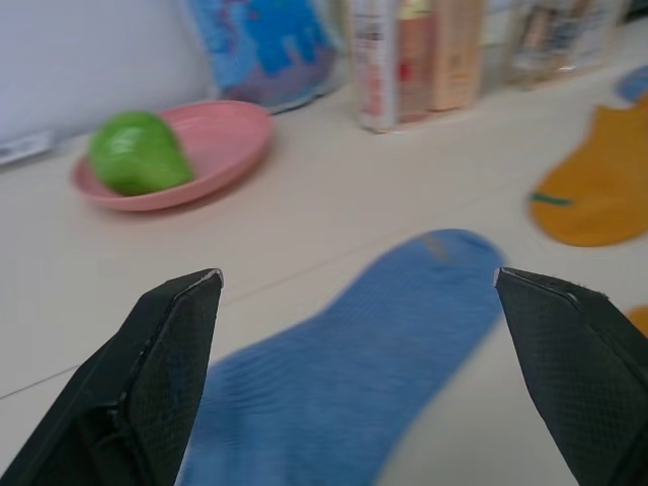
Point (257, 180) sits 37.5 cm from the camera.
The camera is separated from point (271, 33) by 43.5 cm.
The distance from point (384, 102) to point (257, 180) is 14.1 cm.
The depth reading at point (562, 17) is 38.0 cm.
